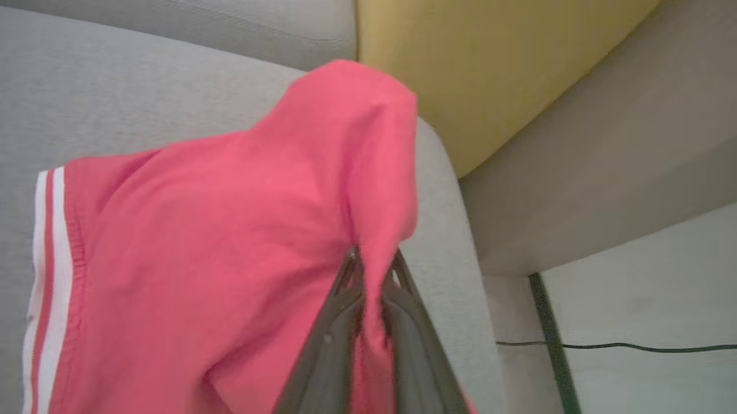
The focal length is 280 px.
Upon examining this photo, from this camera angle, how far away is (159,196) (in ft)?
0.472

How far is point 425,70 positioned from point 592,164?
292 millimetres

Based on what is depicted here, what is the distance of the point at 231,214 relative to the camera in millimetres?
133

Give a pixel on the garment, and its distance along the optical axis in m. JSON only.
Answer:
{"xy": [231, 241], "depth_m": 0.130}

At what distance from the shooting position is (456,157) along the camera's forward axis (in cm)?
56.0

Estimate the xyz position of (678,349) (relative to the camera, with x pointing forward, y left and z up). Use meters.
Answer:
(0.469, -0.546, -0.211)

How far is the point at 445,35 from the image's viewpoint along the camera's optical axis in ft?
1.167

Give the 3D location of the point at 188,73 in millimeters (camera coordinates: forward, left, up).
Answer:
(263, 171, 149)

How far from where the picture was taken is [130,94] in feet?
0.740

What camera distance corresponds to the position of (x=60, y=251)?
14.5 cm

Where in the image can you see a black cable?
(615,345)

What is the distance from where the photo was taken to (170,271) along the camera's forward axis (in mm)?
134

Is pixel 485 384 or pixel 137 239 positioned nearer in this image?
pixel 137 239

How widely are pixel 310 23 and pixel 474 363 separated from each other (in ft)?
1.599

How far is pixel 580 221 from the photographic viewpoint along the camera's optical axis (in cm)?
47.8

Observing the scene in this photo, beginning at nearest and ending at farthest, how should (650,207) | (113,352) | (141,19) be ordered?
(113,352) < (141,19) < (650,207)

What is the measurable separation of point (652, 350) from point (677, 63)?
0.502 m

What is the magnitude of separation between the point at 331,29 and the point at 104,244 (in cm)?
43.5

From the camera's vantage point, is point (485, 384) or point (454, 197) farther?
point (454, 197)
